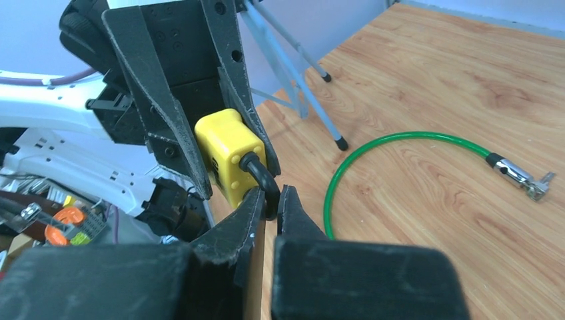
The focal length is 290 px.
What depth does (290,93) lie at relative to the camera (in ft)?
1.938

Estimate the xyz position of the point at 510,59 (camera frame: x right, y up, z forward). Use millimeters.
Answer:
(416, 178, 510)

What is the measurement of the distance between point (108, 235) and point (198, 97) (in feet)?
2.300

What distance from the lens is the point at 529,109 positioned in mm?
441

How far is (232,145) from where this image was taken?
0.139 m

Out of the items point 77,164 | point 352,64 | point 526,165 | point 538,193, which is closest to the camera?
point 538,193

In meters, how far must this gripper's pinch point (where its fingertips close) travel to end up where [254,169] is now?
0.020

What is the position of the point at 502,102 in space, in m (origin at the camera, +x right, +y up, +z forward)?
(0.369, 0.093, 0.468)

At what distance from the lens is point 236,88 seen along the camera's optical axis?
0.561ft

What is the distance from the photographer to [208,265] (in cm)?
4.3

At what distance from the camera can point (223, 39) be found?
179 millimetres

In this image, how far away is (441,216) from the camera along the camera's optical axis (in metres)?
0.407

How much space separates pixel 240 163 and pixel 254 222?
5.0cm

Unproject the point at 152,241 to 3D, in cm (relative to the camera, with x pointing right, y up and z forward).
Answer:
(-28.7, -18.9, 64.5)

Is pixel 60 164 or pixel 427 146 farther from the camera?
pixel 427 146

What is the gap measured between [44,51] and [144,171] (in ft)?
1.195

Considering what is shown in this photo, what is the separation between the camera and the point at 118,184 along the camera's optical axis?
45.8 centimetres

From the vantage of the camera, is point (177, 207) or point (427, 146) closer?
point (427, 146)

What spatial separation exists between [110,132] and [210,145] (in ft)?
0.724

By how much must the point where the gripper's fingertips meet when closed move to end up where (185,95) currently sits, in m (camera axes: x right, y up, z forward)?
(-0.059, 0.061, 0.048)

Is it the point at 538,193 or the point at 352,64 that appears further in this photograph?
the point at 352,64

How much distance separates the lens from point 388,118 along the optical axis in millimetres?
557

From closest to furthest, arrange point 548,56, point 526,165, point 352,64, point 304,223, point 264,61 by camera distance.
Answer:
point 304,223, point 526,165, point 548,56, point 352,64, point 264,61

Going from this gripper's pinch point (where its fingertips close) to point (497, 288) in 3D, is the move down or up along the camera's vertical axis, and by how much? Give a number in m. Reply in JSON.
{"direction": "down", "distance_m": 0.134}

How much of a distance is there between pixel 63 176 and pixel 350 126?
19.88 inches

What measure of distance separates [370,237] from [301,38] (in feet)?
1.886

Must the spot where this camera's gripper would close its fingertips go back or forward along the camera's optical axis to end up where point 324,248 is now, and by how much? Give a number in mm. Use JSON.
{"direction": "back", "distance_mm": 116}
